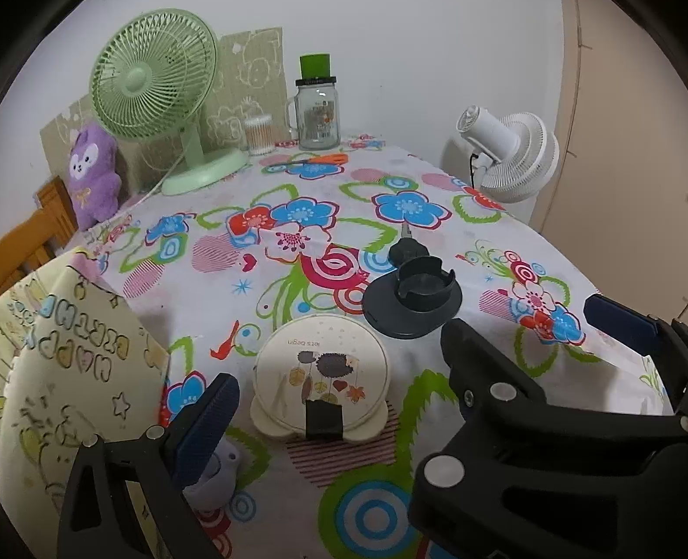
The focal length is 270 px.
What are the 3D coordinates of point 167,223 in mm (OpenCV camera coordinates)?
(-227, -76, 286)

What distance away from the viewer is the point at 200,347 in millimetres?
153

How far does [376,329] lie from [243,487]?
0.386ft

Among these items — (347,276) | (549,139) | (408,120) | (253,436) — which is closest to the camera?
(253,436)

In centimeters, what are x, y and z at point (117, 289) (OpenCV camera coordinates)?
(-23.1, 0.4, 20.1)

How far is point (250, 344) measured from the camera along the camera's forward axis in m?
0.155

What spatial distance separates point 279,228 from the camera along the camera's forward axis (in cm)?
24.9

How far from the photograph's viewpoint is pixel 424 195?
0.293 m

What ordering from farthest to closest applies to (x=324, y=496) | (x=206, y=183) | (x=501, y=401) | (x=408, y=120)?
(x=408, y=120) > (x=206, y=183) > (x=324, y=496) > (x=501, y=401)

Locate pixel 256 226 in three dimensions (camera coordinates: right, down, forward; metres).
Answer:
(-0.088, -0.055, 0.257)

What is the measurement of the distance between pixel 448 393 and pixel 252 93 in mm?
602

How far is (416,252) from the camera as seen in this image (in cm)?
20.1

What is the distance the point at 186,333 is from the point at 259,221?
142 millimetres

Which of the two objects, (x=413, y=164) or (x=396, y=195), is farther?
(x=413, y=164)

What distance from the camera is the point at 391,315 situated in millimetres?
163

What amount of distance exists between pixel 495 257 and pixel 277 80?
53.7 cm

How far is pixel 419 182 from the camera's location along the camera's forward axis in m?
0.323

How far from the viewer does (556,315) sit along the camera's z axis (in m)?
0.158

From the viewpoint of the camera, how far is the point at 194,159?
0.385 m

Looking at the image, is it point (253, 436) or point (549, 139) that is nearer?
point (253, 436)

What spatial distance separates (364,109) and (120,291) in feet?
2.000

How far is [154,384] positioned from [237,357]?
5.7 centimetres

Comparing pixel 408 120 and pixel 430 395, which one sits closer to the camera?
pixel 430 395
